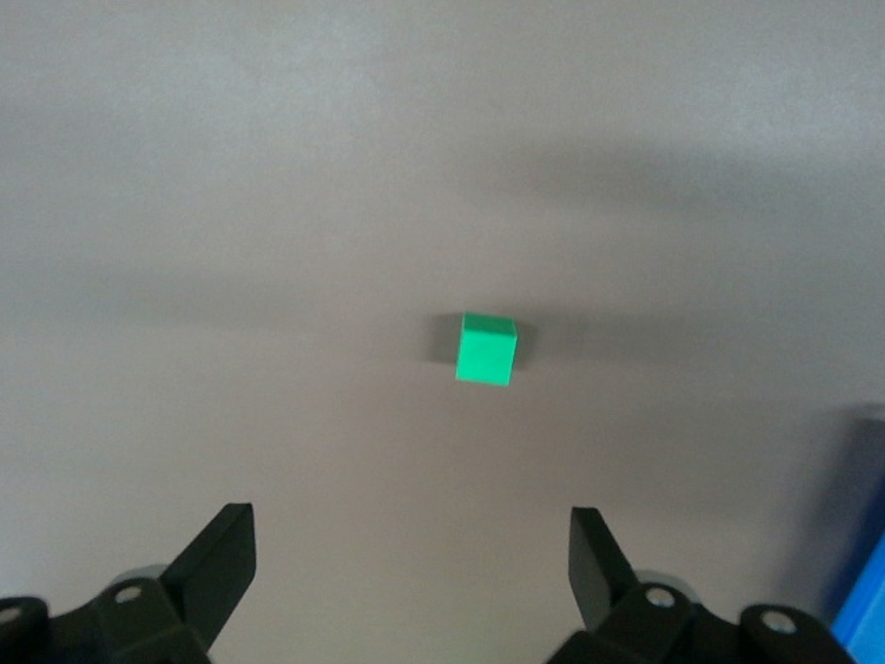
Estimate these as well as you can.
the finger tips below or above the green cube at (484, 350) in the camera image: below
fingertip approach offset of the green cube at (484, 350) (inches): 7
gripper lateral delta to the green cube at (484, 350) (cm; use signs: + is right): 3
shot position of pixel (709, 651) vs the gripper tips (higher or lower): lower
